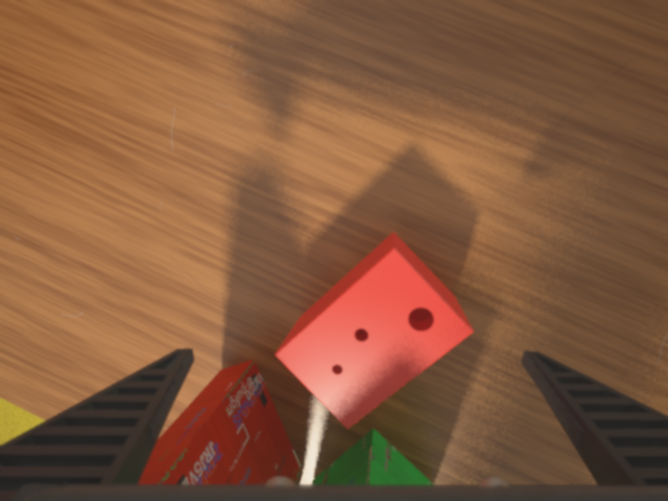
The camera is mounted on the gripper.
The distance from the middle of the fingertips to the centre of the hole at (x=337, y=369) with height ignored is 0.8 in.
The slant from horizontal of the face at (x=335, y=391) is 0 deg.
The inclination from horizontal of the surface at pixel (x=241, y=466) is 90 deg.
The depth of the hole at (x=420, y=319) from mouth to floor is 0.4 in.
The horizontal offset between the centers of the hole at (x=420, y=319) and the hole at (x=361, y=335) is 0.9 in.
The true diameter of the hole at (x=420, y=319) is 0.4 in.
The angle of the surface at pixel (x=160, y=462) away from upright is 0 deg.
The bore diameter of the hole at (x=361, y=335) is 0.2 in.
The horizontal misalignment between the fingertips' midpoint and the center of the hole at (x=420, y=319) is 0.8 in.
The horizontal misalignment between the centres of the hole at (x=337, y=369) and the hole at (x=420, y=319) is 1.5 in.
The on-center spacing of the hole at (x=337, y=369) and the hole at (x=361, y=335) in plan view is 0.7 in.
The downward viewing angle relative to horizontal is 76 deg.
